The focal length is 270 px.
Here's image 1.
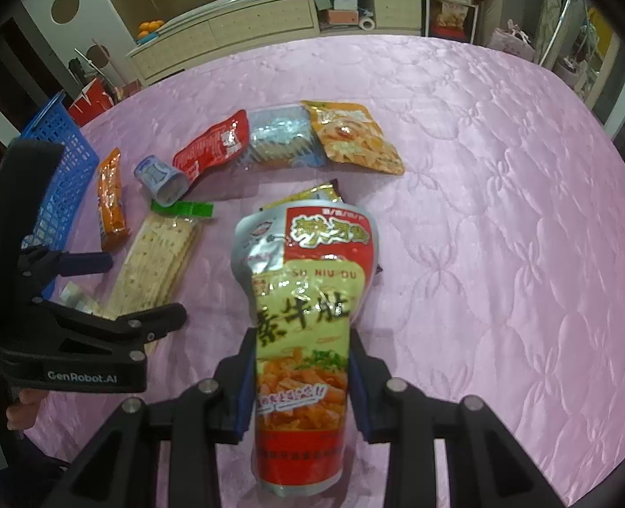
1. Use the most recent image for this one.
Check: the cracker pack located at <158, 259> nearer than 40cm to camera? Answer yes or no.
yes
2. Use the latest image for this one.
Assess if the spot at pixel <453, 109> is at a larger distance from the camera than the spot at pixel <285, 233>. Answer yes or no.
yes
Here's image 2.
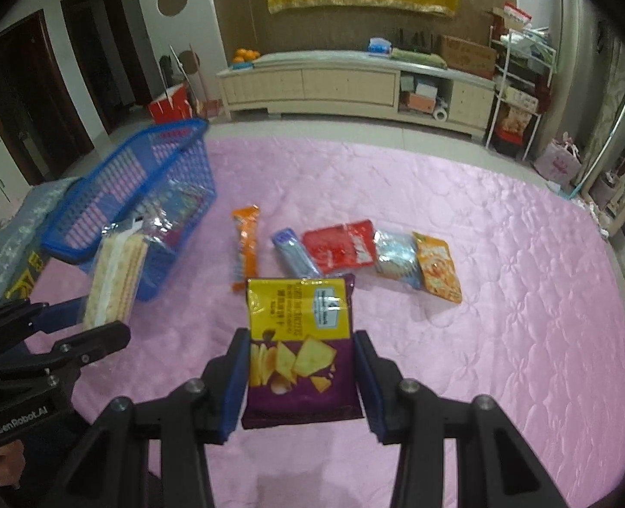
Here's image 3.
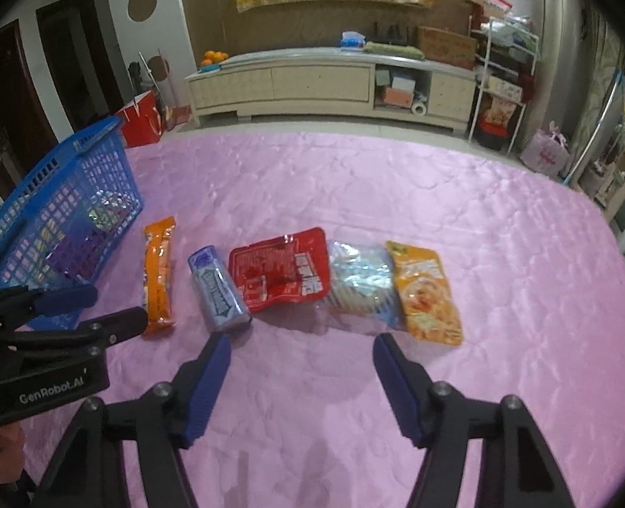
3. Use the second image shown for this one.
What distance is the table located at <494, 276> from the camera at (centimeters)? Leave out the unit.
27.0
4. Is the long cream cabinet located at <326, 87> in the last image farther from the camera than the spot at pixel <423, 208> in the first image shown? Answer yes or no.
yes
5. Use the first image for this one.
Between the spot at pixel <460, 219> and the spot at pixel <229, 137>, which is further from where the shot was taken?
spot at pixel <229, 137>
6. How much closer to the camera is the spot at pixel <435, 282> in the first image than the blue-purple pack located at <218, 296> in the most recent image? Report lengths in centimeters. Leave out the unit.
4.6
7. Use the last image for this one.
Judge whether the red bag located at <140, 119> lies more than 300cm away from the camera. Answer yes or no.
no
